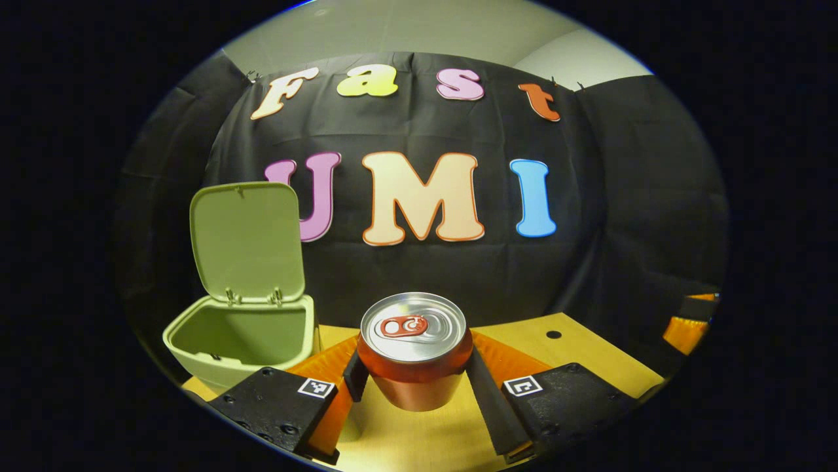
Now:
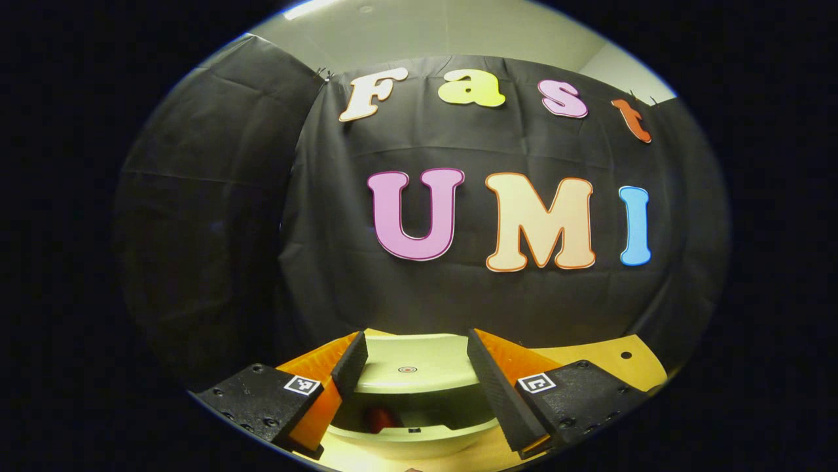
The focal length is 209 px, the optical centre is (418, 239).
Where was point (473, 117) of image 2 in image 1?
[363, 106]
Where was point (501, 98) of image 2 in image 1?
[394, 88]
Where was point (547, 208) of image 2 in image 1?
[424, 182]
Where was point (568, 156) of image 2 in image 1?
[452, 134]
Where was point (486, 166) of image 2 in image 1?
[368, 149]
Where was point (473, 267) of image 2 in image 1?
[356, 244]
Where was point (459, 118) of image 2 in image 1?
[349, 109]
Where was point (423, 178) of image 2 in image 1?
[307, 163]
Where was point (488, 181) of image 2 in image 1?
[365, 160]
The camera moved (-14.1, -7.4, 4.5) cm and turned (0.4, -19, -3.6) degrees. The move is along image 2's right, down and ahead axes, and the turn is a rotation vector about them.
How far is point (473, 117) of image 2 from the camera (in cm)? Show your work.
In image 1: (363, 106)
Lens distortion: too large to triangulate
Depth by eye ≈ 53.2 cm
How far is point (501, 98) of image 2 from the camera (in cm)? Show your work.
In image 1: (394, 88)
Lens distortion: too large to triangulate
Depth by eye ≈ 50.4 cm
